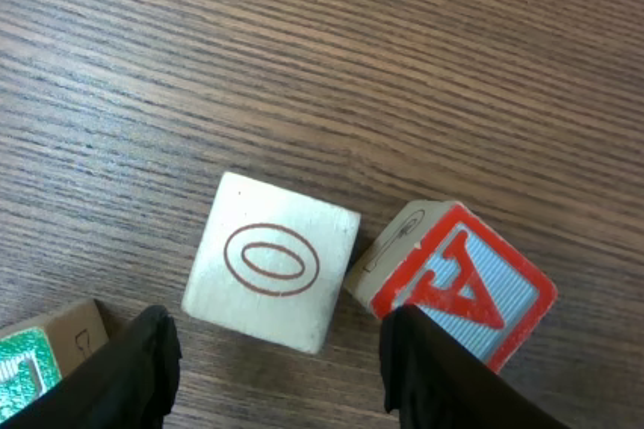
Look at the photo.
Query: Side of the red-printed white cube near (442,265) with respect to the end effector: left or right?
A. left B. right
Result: B.
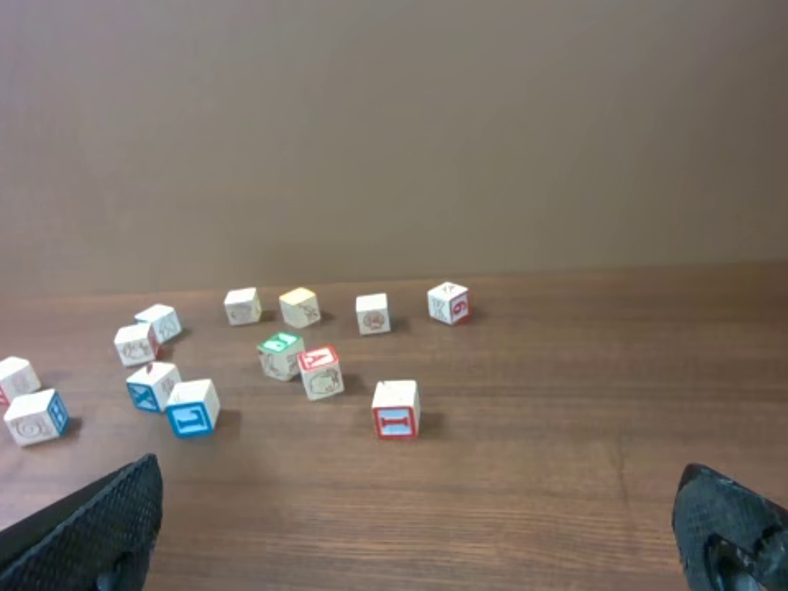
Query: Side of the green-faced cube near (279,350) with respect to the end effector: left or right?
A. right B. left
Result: B.
